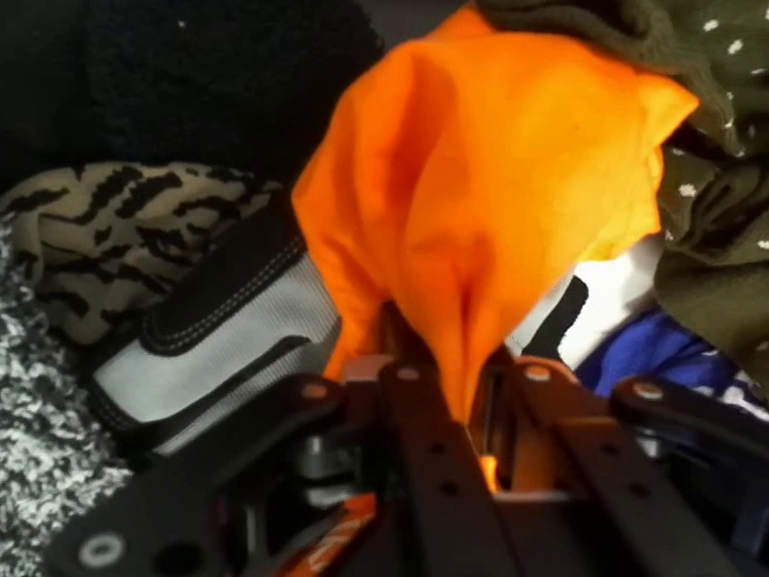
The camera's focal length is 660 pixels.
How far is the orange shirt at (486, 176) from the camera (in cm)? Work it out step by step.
Actual size ≈ 6.9 cm
Endpoints: (431, 349), (533, 34)
Size in pixels = √((533 - 431)² + (349 - 34)²) = 331 px
Distance from the camera = focal length · actual size / size in pixels = 660 · 6.9 / 331 = 13.8 cm
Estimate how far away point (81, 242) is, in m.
0.167
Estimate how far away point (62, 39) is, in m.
0.165
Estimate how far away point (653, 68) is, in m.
0.144
